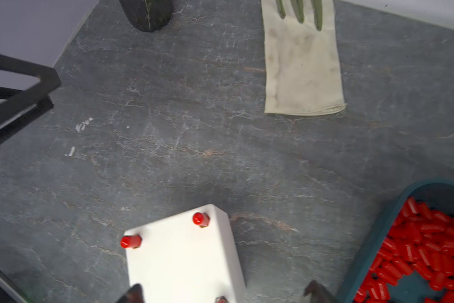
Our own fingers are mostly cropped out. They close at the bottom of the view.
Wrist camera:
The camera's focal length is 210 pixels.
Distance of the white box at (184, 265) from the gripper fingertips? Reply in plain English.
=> Straight-line range from the fingertips to the white box: 0.142 m.
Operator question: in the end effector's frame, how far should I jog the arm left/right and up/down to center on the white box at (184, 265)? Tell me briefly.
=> Shift 0.044 m left and 0.091 m down.
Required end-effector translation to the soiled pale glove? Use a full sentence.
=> Reaching the soiled pale glove means the fingers travel 0.132 m right, 0.092 m up and 0.355 m forward.
